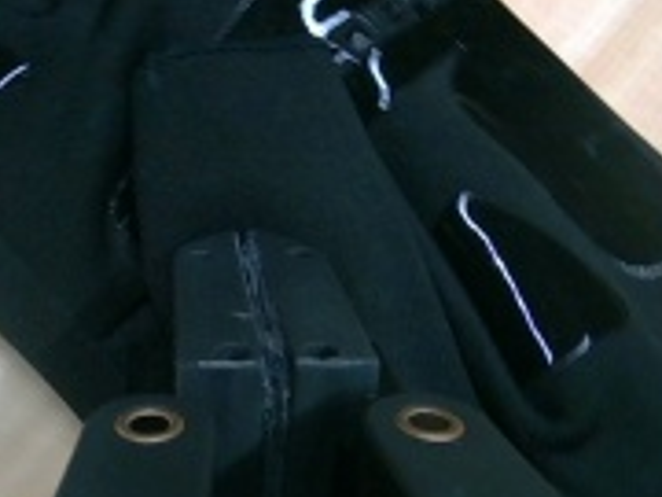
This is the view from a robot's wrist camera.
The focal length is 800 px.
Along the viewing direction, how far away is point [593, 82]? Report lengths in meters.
Looks like 0.157 m.

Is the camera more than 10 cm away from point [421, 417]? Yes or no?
no

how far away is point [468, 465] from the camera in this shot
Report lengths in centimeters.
I'd estimate 7.0 cm.

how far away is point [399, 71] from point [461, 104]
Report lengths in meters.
About 0.010 m apart.

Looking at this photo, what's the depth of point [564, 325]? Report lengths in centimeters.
11.4 cm from the camera.

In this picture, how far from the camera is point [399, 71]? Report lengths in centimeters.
The depth is 12.0 cm.

